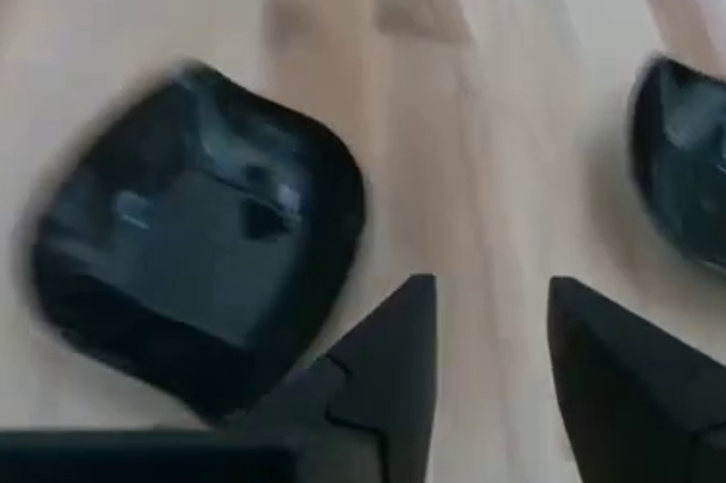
Does the photo show a squarish plate? Return JSON. -> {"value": true}
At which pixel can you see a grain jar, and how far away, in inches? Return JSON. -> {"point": null, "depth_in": null}
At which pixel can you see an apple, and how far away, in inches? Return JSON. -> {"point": null, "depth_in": null}
